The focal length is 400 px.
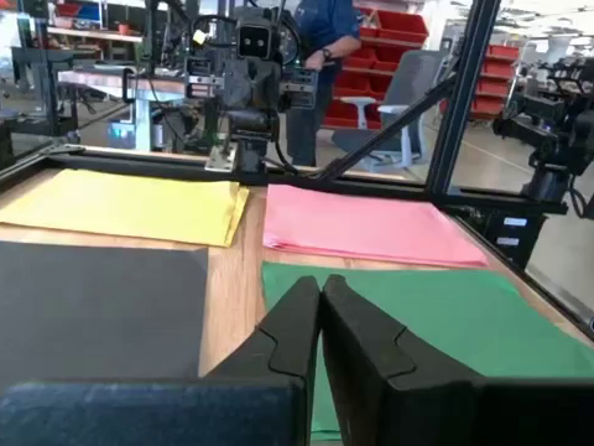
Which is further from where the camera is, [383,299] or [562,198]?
[562,198]

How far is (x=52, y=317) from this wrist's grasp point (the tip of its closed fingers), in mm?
329

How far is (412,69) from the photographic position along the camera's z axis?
103.23 inches

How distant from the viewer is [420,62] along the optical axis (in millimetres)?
2599

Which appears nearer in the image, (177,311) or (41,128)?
(177,311)

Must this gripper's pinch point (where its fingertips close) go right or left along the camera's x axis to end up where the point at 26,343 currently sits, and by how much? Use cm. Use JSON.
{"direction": "left", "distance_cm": 22.5}

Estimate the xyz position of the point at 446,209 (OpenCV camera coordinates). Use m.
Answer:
(0.288, -0.025, 0.784)

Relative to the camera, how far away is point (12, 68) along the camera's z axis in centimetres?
333.1

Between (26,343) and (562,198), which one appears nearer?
(26,343)

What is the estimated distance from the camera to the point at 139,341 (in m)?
0.330

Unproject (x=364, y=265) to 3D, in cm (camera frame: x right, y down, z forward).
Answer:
(8.4, 5.4, 50.5)

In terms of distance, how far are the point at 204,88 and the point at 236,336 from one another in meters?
0.382

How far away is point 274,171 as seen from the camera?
0.770 metres

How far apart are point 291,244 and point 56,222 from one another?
30.8 centimetres

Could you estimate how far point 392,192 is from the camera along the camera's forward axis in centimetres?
76.4

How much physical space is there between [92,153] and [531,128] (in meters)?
0.844

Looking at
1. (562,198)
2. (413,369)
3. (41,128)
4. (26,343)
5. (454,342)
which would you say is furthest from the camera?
(41,128)

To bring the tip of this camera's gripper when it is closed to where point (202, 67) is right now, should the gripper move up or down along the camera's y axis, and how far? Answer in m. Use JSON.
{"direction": "up", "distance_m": 0.238}

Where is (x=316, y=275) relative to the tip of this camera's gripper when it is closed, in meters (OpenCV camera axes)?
(0.015, 0.041, 0.354)

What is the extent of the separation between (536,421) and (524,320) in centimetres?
46.2

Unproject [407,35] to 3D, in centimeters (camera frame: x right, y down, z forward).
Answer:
(105.4, -179.0, 386.4)

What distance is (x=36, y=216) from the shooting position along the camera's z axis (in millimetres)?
518

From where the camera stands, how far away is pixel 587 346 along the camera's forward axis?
0.403 meters

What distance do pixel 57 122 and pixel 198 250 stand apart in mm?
3742

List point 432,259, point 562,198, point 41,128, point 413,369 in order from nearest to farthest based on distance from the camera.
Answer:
point 413,369
point 432,259
point 562,198
point 41,128

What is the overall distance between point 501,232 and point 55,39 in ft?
12.915

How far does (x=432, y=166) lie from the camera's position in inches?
30.49
